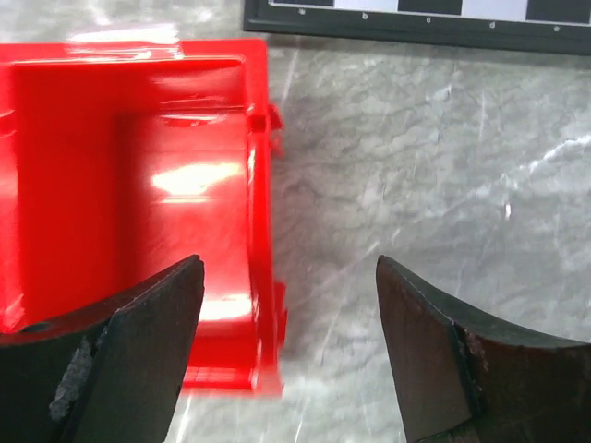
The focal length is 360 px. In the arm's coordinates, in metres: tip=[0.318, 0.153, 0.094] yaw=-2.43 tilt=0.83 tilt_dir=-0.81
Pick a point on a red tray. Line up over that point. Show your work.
Red tray: pixel (136, 145)
Spot straight below the gripper: (303, 243)
Offset right in the picture: about -0.105 m
Offset up in the picture: about 0.062 m
Picture right, in the arm's axes = (cos(yaw), sin(yaw)) = (cos(-2.43), sin(-2.43)) = (-0.757, -0.653)
Picture up, in the arm's axes = (-sin(yaw), cos(yaw)) = (0.653, -0.757)
Move = offset right * picture right + offset up * picture up = -0.105 * (-0.757, -0.653) + 0.062 * (0.653, -0.757) = (0.120, 0.022) m
Goal = tip + move = (0.318, 0.153) + (0.120, 0.022) = (0.438, 0.175) m
Distance to move = sqrt(0.120^2 + 0.022^2) = 0.122 m
Already lined up (within 0.02 m)? 0.122 >= 0.02, so no
